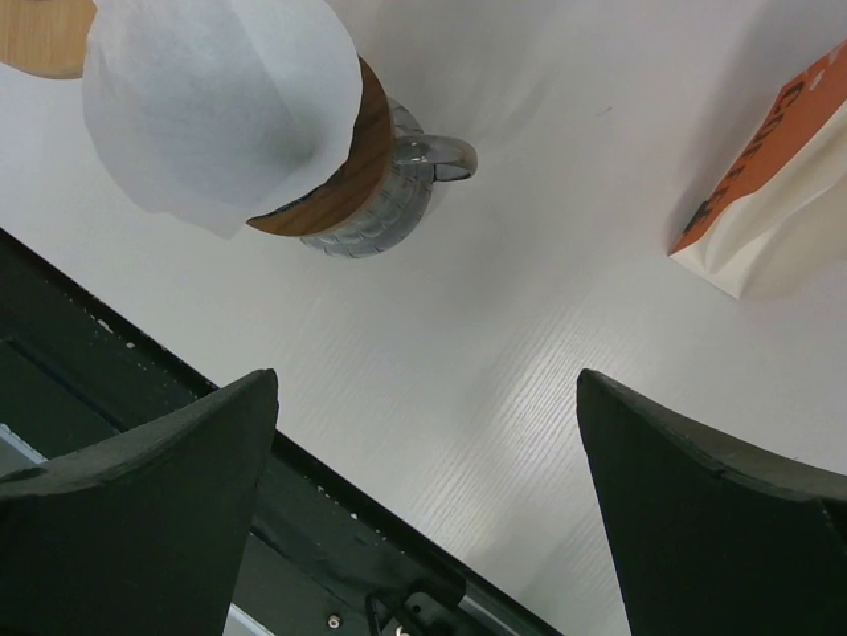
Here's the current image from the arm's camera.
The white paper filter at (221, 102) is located 16.7 centimetres from the end effector's fingertips.
